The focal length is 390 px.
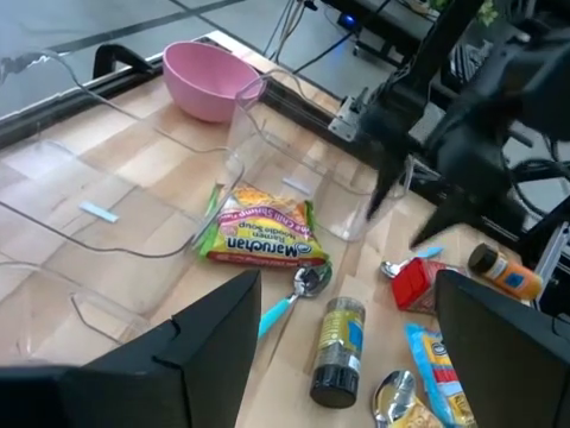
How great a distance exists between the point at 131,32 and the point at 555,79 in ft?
8.56

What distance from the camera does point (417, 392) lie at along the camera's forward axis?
41.1 centimetres

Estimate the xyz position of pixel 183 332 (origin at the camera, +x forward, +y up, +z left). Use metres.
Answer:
(0.070, -0.021, 0.018)

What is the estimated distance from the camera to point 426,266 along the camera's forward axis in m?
0.47

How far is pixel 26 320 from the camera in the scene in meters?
0.33

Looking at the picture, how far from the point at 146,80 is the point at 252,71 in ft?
0.54

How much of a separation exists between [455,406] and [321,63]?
10.201 feet

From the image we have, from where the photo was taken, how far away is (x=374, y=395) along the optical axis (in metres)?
0.39

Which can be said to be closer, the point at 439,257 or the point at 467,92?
the point at 467,92

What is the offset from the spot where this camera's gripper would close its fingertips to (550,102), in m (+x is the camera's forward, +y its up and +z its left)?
(0.143, 0.097, -0.164)

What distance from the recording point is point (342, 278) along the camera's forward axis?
49.0cm

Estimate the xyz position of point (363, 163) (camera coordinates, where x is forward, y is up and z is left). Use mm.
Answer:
(709, 94, -148)

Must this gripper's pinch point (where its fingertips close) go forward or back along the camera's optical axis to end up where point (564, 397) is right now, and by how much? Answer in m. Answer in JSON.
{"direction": "back", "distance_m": 0.053}

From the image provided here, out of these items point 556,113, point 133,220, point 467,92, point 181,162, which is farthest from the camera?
point 181,162

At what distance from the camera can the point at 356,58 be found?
11.699ft

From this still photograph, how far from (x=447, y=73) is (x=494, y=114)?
0.84 metres

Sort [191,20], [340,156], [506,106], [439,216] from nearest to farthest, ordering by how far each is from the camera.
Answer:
1. [506,106]
2. [439,216]
3. [340,156]
4. [191,20]

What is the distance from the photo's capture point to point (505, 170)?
0.29 metres

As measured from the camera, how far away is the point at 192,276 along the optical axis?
41.4cm

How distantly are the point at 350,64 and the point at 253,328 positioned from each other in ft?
11.79

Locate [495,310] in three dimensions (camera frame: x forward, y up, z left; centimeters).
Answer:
(7.5, -2.0, -4.3)

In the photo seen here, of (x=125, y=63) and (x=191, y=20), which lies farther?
(x=191, y=20)

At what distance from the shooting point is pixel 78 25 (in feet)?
7.26

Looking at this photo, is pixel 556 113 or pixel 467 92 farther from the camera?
pixel 467 92

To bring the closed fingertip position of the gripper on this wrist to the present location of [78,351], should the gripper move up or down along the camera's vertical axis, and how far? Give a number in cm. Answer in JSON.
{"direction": "down", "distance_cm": 9.2}

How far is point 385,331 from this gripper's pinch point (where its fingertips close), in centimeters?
38.3

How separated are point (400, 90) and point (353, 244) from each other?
23.5cm
